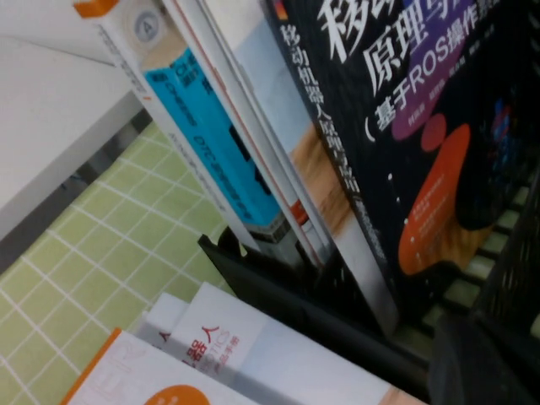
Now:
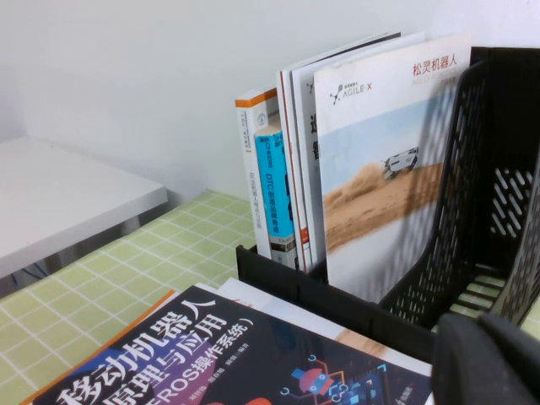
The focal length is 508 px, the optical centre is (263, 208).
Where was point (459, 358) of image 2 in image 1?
on the gripper
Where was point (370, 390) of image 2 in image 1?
out of view
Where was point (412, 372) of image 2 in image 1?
out of view
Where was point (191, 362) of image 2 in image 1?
out of view
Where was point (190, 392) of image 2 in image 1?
out of view
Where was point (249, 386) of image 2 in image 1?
out of view
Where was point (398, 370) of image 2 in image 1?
out of view
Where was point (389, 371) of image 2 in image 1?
out of view
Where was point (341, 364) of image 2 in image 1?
out of view
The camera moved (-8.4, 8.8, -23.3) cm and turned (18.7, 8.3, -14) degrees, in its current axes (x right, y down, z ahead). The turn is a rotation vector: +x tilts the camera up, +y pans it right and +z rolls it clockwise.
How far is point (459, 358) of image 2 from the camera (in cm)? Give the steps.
Same point in image 1: it moves with the camera, so can't triangulate
Estimated depth ≈ 9.3 cm
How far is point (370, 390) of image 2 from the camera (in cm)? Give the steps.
Same point in image 1: out of view, so can't triangulate
Estimated depth ≈ 37.1 cm
